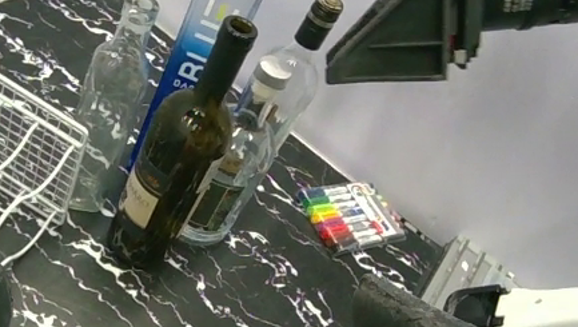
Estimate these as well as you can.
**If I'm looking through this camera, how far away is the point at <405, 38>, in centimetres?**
41.1

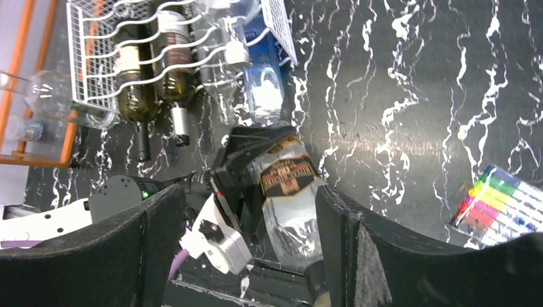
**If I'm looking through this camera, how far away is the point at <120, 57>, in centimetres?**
56.8

